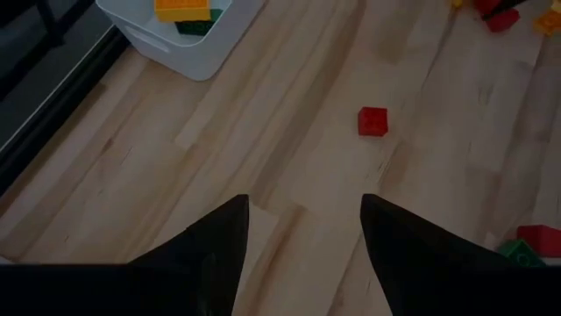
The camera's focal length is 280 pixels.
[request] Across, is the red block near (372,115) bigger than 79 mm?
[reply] nope
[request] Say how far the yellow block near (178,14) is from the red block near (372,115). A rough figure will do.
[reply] ~273 mm
